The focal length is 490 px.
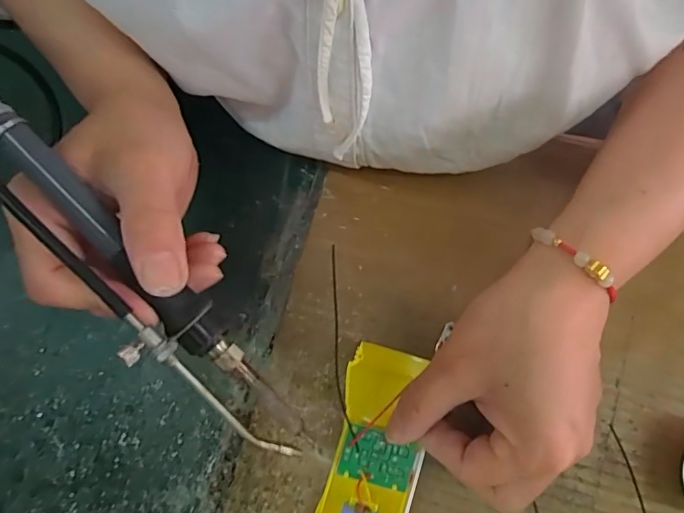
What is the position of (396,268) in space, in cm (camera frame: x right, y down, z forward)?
(3.2, 0.7, 28.2)

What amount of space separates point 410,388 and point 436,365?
0.060 ft

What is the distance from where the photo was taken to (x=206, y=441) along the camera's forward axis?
27.5 cm

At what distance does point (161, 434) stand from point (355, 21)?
9.12 inches

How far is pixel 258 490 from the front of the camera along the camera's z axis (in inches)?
10.20

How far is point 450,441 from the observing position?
217mm

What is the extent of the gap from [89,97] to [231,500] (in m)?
0.22

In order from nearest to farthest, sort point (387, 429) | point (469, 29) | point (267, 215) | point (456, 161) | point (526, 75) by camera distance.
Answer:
point (469, 29) → point (526, 75) → point (387, 429) → point (456, 161) → point (267, 215)

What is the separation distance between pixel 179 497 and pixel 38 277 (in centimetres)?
14.3

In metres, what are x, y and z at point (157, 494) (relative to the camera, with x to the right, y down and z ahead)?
(-0.097, 0.127, 0.269)

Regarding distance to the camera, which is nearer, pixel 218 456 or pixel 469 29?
pixel 469 29

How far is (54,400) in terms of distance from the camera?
288 millimetres

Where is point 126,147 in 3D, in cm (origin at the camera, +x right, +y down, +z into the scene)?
(-8.5, -4.3, 20.6)

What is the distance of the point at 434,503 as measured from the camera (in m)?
0.25

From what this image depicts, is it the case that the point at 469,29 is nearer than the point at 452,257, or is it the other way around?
the point at 469,29

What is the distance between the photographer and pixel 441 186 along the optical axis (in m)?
0.28

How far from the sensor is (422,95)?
0.700 feet

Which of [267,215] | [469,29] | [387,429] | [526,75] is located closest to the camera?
[469,29]

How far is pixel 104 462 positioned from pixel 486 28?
11.17 inches

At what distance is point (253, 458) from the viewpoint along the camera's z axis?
26.4 centimetres

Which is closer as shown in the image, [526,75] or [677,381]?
[526,75]

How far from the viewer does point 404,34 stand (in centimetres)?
19.4

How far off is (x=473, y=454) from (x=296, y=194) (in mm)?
182
